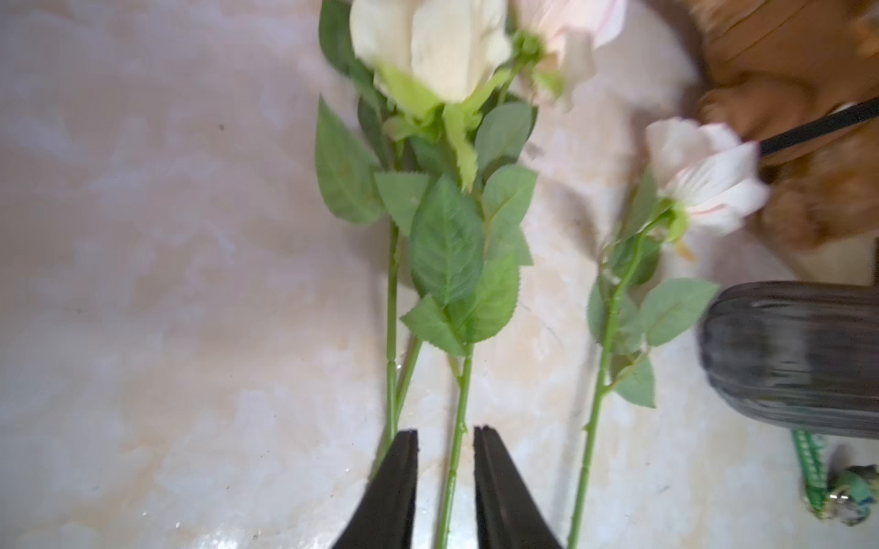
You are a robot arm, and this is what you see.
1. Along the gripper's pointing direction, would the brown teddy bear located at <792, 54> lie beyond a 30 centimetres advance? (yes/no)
No.
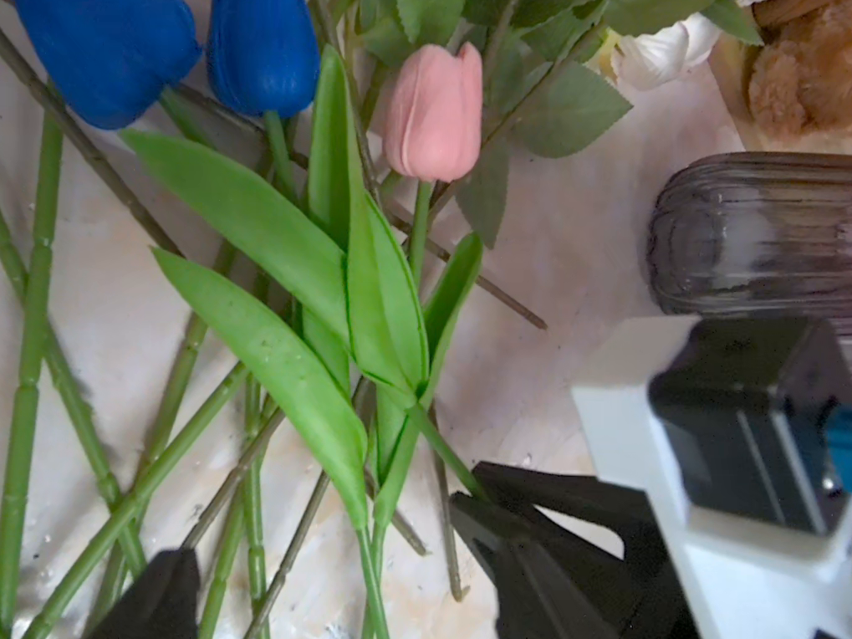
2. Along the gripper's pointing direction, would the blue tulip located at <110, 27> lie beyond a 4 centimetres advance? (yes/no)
Yes.
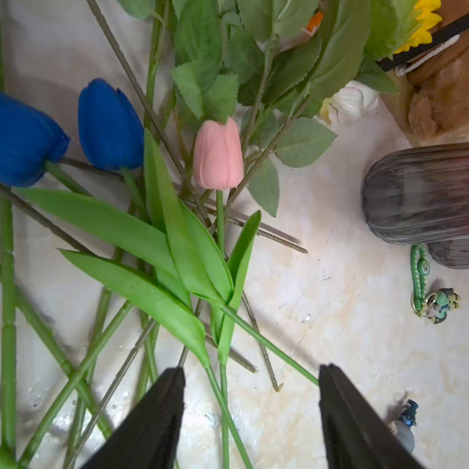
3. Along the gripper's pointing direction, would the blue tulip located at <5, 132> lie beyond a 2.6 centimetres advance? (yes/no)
Yes.
